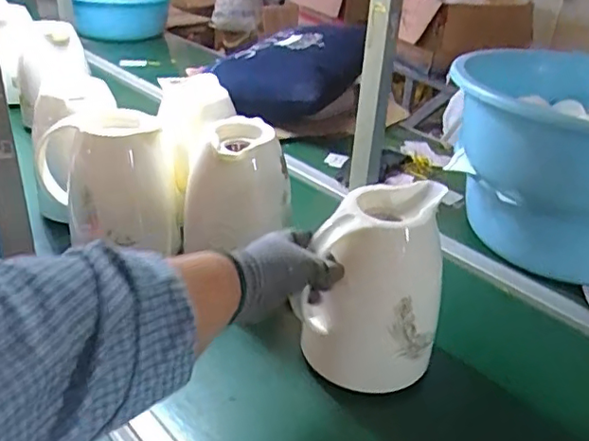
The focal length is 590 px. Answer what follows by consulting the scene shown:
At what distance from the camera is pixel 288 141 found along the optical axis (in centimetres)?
108.8

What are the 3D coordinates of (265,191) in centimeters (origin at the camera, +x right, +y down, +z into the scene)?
(-3.9, -3.9, 80.6)

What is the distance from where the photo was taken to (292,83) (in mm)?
1065

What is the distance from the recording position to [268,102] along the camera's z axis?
104.6cm

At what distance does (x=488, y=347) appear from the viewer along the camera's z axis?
769mm

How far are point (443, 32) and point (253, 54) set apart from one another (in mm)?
1442

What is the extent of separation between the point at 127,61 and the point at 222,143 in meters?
0.659

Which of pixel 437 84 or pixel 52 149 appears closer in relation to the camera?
pixel 52 149

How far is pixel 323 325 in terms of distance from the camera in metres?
0.606

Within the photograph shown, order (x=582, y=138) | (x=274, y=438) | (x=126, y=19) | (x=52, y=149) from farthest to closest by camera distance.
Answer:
(x=126, y=19) → (x=52, y=149) → (x=582, y=138) → (x=274, y=438)

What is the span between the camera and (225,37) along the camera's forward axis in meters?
2.754

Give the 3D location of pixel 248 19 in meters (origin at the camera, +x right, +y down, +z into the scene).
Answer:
(-0.219, -0.957, 2.825)

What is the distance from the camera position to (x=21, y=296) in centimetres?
29.2

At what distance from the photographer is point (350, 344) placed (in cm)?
60.9

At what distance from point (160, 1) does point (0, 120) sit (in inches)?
35.43

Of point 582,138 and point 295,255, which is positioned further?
point 582,138

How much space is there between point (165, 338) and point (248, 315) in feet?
0.501

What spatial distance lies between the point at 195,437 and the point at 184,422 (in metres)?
0.018

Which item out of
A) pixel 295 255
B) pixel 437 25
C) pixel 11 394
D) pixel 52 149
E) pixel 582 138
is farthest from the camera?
pixel 437 25

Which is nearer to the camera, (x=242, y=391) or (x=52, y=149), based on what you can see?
(x=242, y=391)

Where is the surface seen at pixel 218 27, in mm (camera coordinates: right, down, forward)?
(-338, -855, 2634)

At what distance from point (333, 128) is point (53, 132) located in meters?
0.558

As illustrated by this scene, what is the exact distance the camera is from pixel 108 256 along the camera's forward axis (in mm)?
358
